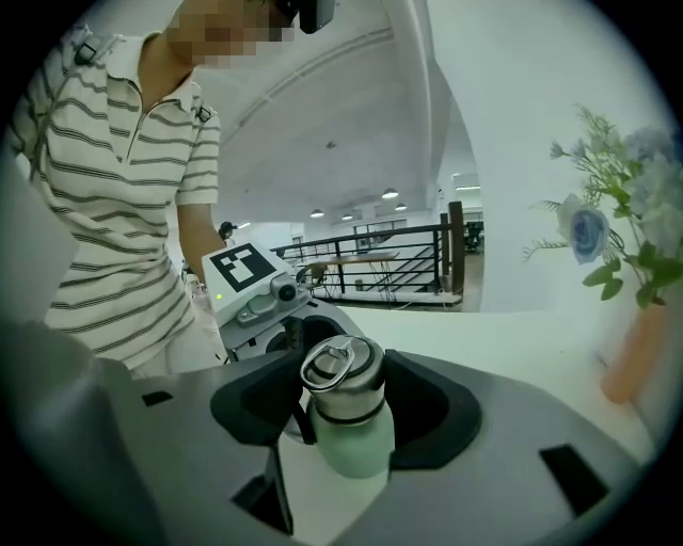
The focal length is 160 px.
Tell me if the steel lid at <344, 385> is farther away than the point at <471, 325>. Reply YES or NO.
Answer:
NO
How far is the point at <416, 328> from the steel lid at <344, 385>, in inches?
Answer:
11.5 inches
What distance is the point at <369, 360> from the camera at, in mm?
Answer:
83 millimetres
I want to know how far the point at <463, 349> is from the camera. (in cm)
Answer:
22.5 centimetres
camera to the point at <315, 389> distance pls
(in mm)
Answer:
72 millimetres
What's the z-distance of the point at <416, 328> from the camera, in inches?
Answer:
12.3 inches
